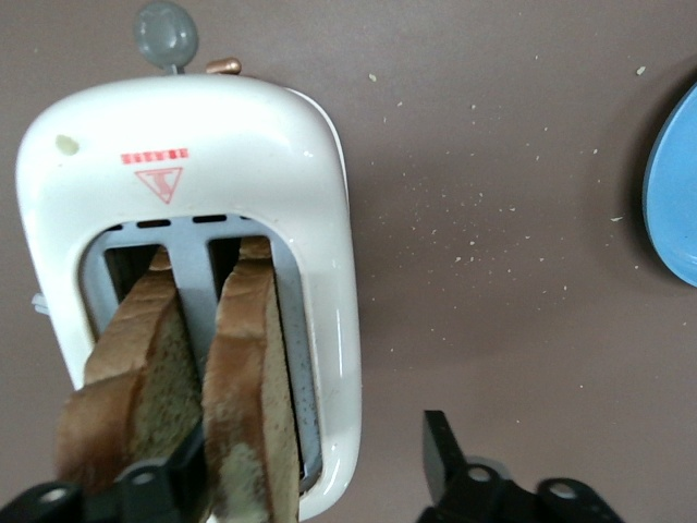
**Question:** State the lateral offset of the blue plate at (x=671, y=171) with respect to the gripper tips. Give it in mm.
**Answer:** 257mm right

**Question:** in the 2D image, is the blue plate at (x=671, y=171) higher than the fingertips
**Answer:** Yes

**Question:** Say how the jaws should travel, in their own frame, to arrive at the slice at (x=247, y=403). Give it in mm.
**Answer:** 19mm left, 27mm up, 42mm back

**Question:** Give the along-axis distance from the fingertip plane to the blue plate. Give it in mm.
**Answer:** About 170mm

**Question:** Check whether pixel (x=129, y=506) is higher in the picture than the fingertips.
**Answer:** No

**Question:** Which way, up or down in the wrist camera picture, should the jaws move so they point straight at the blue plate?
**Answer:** Up

